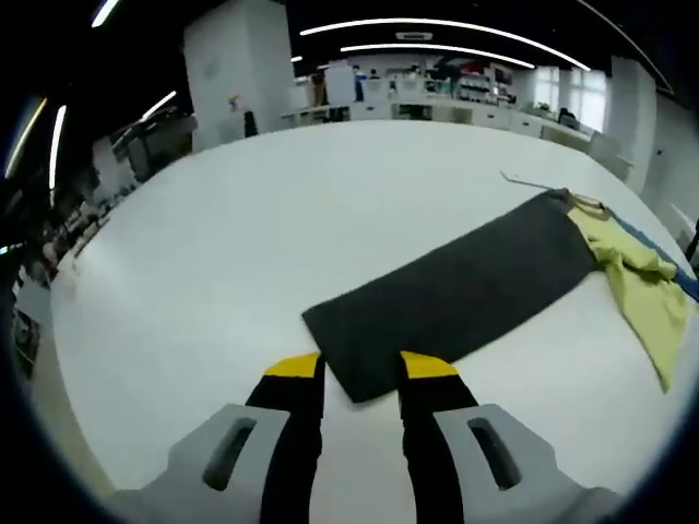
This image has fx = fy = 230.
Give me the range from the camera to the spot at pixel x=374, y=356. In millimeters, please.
146
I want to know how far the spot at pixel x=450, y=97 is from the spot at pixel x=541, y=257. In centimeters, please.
604.4
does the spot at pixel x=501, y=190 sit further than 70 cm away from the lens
no
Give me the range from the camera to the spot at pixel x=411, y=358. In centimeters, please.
9.9
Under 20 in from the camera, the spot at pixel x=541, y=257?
yes
